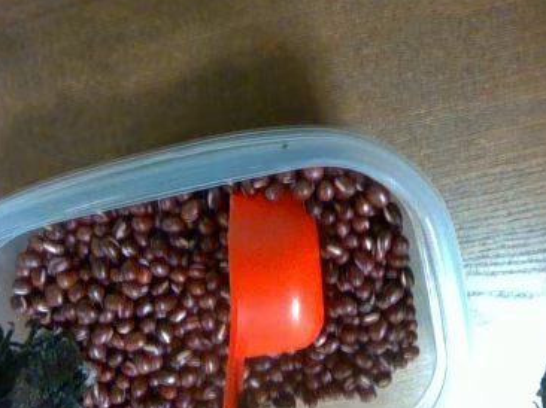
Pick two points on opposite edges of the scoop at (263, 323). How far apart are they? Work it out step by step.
Actual span ≈ 3.1 cm
Endpoints: (230, 322), (323, 325)
Span in the image = √((323 - 230)² + (325 - 322)²) = 93 px
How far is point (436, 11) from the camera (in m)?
0.198
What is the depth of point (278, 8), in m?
0.196
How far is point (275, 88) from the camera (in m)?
0.202
